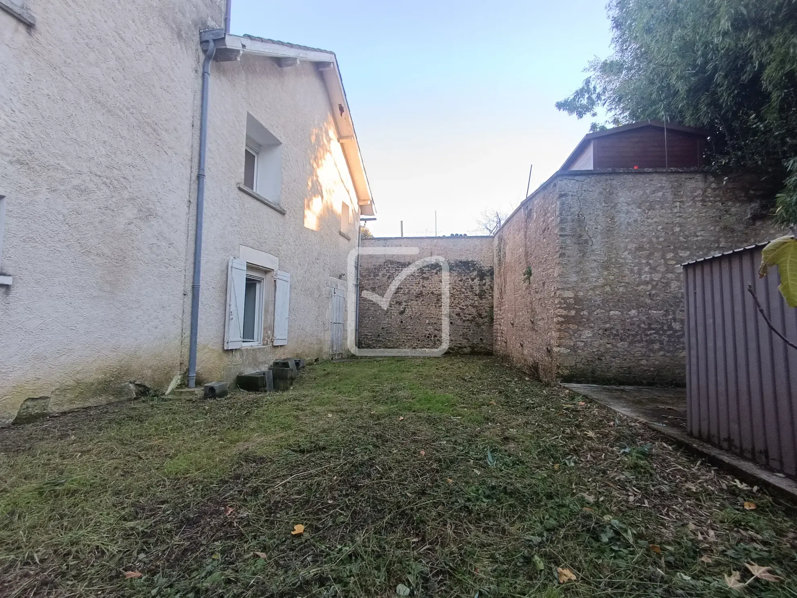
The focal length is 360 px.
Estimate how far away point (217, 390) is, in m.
4.250
